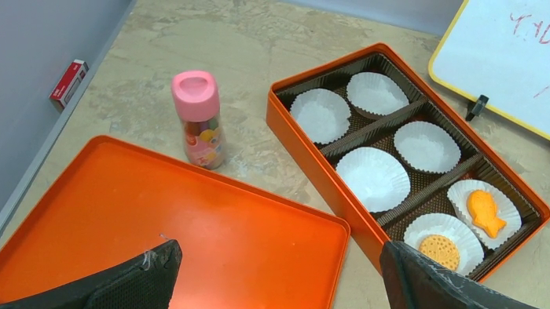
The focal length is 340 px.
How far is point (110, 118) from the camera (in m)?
0.421
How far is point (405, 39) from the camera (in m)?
0.584
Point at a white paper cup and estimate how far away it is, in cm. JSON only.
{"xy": [424, 144], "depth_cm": 45.8}
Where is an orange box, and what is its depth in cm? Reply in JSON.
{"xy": [378, 227], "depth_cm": 34.1}
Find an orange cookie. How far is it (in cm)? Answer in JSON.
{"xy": [482, 207], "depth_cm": 42.1}
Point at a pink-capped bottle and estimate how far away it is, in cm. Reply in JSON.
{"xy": [196, 96], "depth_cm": 30.3}
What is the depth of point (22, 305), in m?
0.077
